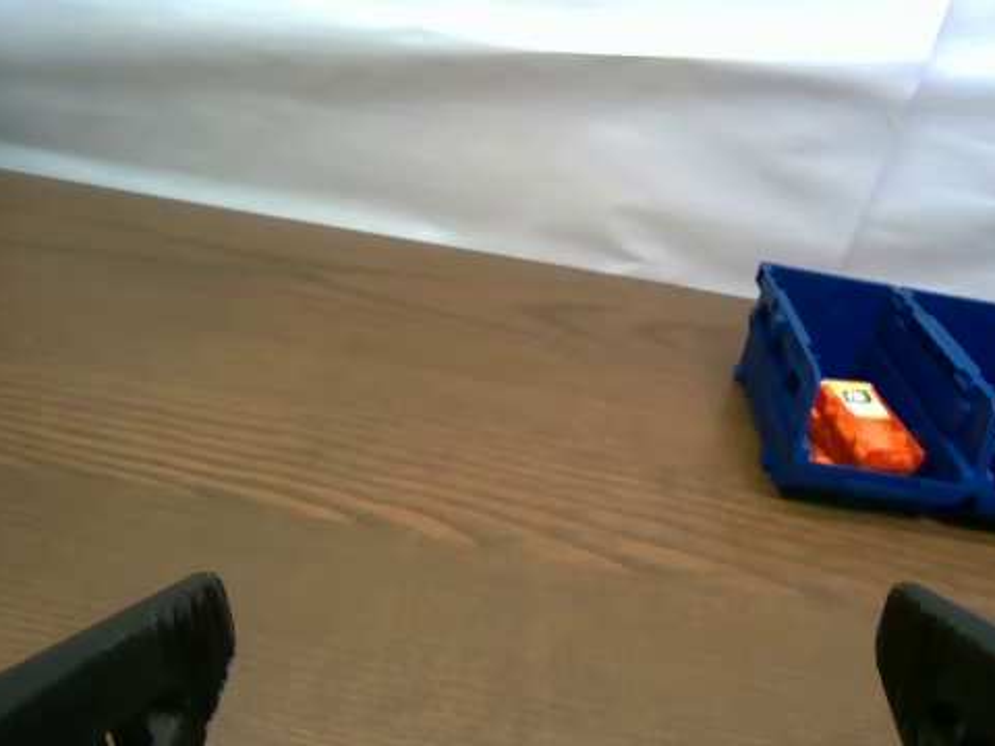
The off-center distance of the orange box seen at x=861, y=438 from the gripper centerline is 6.3 in right.
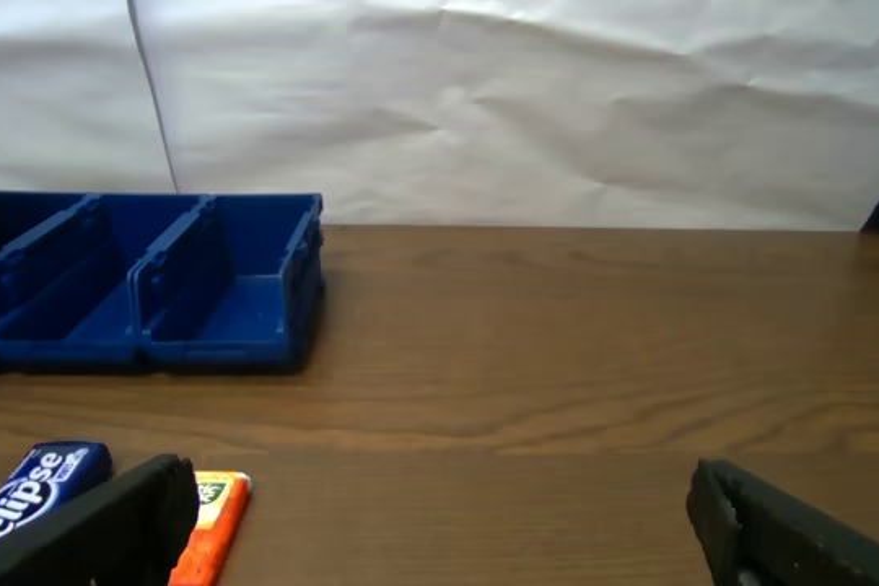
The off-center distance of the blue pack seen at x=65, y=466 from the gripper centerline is 7.9 in left.
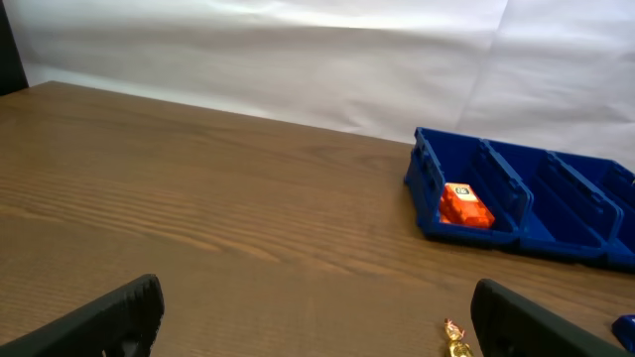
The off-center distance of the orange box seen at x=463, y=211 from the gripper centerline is 6.3 in right.
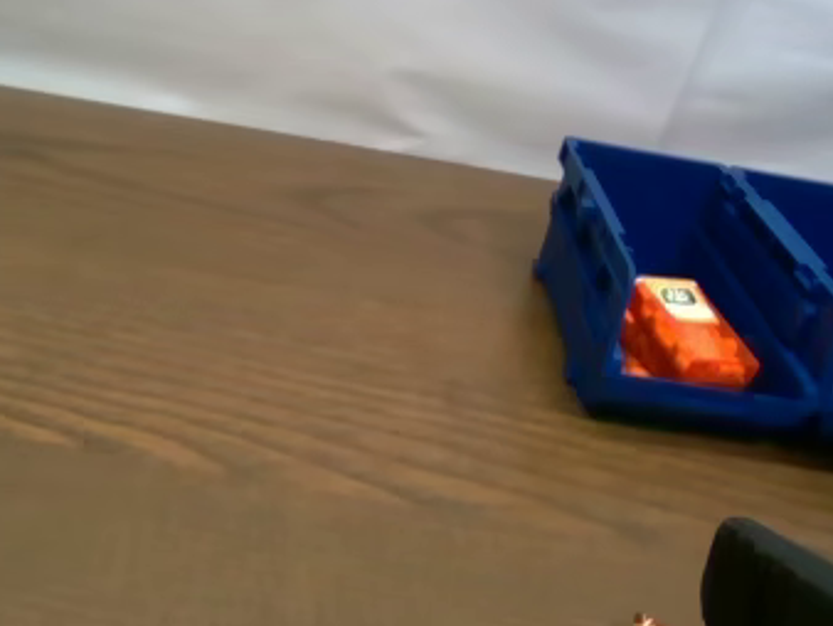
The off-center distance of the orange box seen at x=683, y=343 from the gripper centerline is 6.3 in right.
